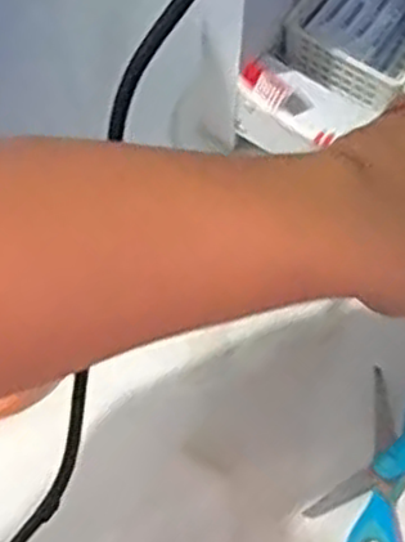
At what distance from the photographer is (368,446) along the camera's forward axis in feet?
1.601

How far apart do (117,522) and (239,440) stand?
0.263 feet

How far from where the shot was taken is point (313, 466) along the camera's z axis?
0.488 m

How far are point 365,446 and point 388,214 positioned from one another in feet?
0.633

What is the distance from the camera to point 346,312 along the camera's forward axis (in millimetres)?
520

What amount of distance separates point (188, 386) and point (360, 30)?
8.79 inches

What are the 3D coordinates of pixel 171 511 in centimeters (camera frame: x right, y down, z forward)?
(-1.7, 13.2, 49.0)

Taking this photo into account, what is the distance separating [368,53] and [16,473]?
30.6cm

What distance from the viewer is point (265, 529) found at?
480mm

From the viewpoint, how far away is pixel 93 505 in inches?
19.38

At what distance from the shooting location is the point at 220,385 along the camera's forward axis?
508 millimetres

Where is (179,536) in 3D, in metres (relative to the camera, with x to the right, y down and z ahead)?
(-0.013, 0.144, 0.485)

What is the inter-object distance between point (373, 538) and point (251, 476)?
0.236ft

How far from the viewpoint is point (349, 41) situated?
19.67 inches

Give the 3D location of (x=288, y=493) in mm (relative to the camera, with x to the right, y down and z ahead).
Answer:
(47, 121, 485)

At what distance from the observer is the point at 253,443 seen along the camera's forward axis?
49.8cm

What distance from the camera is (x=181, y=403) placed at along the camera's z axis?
1.663ft
